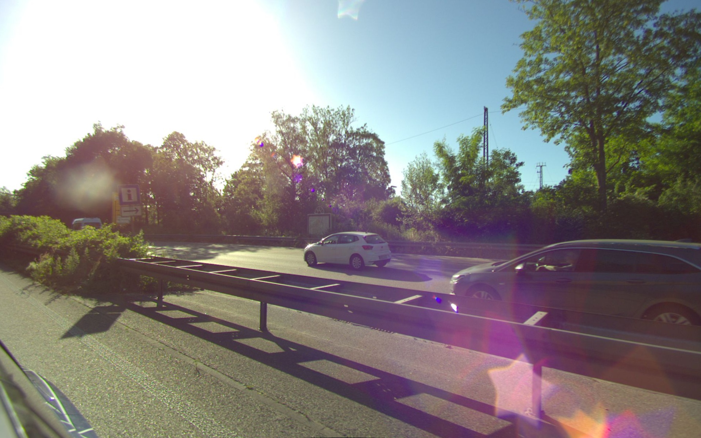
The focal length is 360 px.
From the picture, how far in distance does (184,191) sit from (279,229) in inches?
1103

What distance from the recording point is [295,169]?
3521 cm

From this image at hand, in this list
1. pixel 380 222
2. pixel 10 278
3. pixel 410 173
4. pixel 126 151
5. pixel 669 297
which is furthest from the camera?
pixel 126 151

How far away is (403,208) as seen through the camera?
24565mm

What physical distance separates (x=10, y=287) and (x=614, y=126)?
21.2 metres

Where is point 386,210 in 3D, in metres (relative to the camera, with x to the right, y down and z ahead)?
(3.11, -0.55, 27.10)

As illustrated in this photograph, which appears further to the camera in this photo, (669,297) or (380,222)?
(380,222)

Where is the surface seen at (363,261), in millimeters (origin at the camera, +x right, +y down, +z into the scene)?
(677, 1596, 13746)

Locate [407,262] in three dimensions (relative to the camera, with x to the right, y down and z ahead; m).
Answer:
(2.15, 1.48, 12.55)

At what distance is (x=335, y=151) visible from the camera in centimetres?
4627

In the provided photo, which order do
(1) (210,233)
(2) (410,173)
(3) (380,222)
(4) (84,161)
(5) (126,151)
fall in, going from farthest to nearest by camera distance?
(5) (126,151) > (4) (84,161) > (1) (210,233) > (3) (380,222) > (2) (410,173)

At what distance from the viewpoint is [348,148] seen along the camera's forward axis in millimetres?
46893

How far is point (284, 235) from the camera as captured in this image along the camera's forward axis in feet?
102

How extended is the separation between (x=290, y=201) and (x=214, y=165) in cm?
2830

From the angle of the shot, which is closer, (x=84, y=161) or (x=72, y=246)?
(x=72, y=246)

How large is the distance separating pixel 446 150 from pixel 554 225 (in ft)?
22.5

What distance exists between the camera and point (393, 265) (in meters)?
12.9

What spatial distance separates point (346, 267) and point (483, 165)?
9.39 meters

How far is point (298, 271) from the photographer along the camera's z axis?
46.1 feet

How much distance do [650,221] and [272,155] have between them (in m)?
27.1

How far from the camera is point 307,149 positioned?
34.0 m

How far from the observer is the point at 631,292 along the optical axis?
5.37 metres

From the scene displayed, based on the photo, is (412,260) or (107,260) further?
(412,260)
